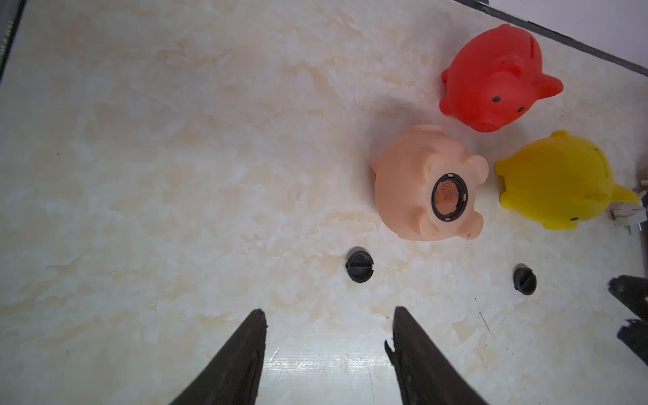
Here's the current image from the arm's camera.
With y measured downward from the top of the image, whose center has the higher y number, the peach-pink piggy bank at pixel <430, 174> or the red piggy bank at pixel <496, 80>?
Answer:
The peach-pink piggy bank
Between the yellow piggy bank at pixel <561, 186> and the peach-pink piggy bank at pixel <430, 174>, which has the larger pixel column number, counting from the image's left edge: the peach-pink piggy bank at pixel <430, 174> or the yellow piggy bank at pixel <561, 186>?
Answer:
The yellow piggy bank
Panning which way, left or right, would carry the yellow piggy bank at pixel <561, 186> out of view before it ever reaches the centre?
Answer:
Left
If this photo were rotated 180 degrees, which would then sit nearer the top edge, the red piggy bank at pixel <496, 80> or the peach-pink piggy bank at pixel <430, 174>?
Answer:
The peach-pink piggy bank
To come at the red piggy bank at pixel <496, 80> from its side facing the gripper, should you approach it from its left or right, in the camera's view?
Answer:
Left
